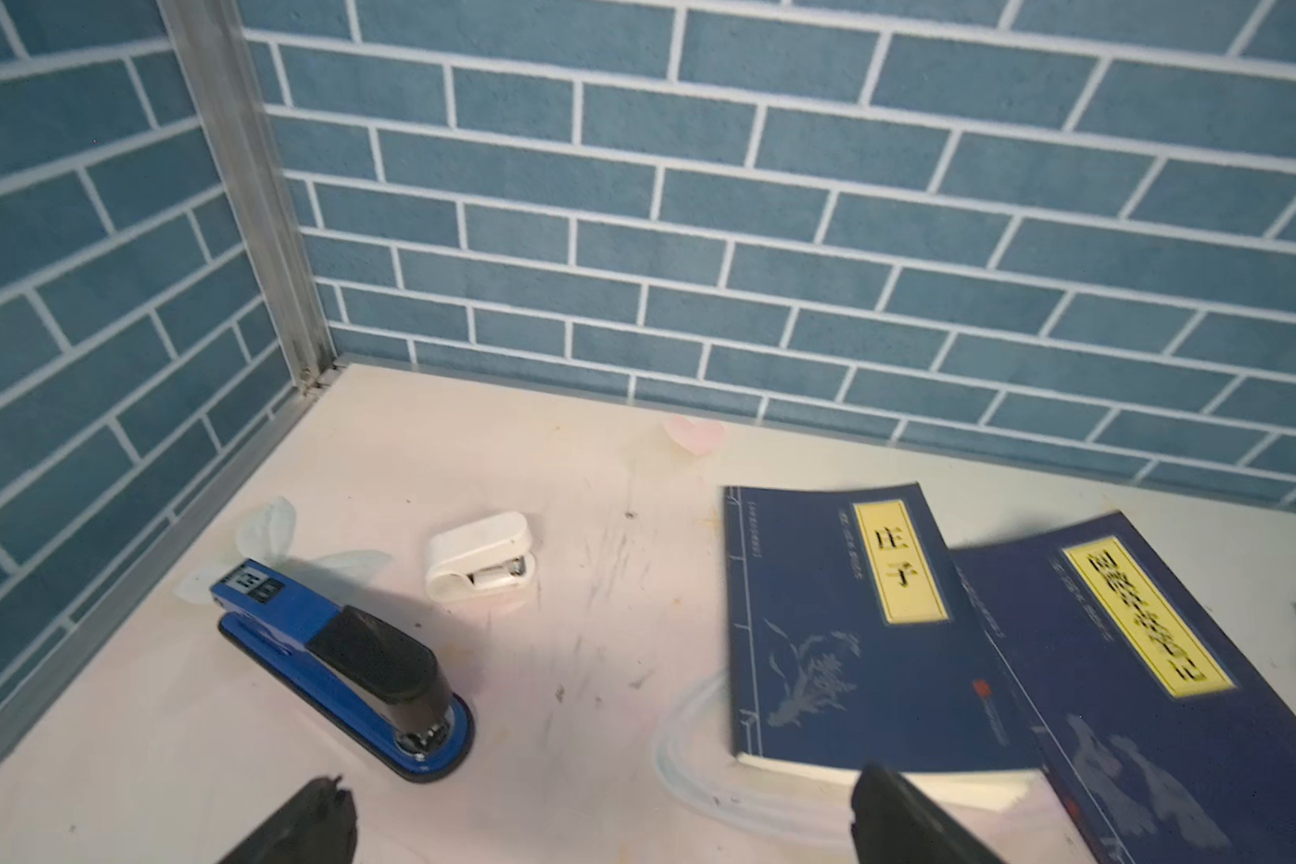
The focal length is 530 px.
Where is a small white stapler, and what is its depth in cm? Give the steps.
Location: (479, 560)
Edge pixels: (426, 567), (531, 546)
Apparent span = √((531 − 426)² + (567 − 546)²) = 107 px
Physical span ≈ 5.9 cm
Distance from the camera = focal length × physical span ÷ apparent span = 530 × 5.9 ÷ 107 = 29.2 cm
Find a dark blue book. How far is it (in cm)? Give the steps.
Location: (864, 662)
Edge pixels: (731, 653), (987, 643)
Apparent span = √((987 − 731)² + (653 − 643)²) = 256 px
Physical span ≈ 13.0 cm
Distance from the camera = focal length × physical span ÷ apparent span = 530 × 13.0 ÷ 256 = 26.9 cm
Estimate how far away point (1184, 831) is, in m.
0.248
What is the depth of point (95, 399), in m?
0.332
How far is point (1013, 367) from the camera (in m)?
0.424
